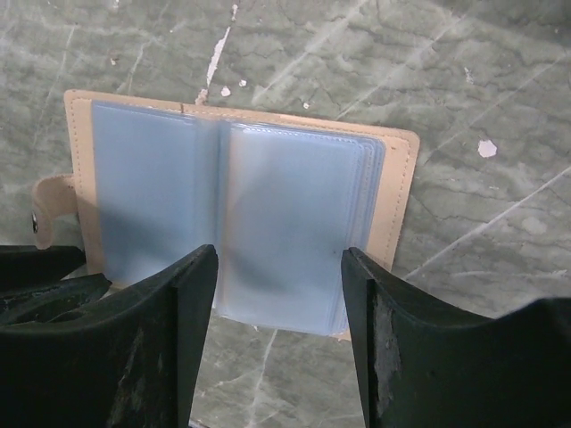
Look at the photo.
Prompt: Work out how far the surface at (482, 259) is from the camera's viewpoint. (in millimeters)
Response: Close to 156 mm.

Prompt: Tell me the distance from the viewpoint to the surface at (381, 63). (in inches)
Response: I'd estimate 5 in.

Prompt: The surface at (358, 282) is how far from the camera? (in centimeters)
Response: It's 11 cm away.

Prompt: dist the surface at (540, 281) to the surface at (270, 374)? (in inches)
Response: Close to 6 in.

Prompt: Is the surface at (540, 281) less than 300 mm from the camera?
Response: Yes

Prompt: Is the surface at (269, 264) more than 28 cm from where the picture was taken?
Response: No

